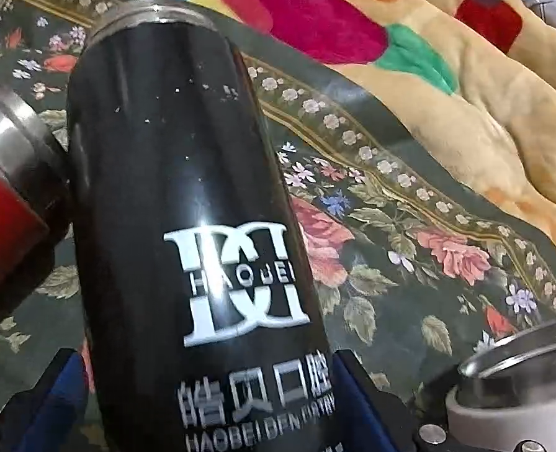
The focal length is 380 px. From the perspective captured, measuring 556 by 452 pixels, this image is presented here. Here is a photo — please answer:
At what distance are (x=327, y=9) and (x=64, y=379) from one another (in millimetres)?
374

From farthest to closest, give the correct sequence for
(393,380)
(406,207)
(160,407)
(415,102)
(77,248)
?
(415,102)
(406,207)
(393,380)
(77,248)
(160,407)

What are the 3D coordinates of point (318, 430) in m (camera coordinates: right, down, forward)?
(0.010, 0.042, 0.072)

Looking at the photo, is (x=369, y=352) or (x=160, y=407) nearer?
(x=160, y=407)

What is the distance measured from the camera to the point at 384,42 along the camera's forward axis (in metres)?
0.344

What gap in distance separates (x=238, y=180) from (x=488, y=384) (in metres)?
0.092

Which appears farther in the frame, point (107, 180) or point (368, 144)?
point (368, 144)

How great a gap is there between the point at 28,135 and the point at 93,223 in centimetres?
3.9

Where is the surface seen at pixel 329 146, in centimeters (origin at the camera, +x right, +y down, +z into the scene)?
(3.9, -5.8, 27.4)

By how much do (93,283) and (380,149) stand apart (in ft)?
0.814

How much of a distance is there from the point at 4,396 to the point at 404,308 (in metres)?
0.156

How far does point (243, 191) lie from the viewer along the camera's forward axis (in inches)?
3.34

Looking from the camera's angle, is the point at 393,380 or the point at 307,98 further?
the point at 307,98

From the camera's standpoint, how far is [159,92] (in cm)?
8.7

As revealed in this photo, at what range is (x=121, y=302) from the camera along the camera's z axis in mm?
73

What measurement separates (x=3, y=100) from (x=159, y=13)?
0.054m

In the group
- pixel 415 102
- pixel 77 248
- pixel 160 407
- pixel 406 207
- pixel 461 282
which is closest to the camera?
pixel 160 407

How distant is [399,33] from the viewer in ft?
1.145

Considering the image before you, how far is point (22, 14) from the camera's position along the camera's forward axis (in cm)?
27.2

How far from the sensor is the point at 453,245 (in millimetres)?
241

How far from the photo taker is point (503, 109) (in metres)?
0.342

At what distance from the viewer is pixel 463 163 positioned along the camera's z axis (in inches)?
11.69

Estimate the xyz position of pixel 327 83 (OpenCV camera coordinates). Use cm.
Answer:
(4.0, -10.7, 27.5)
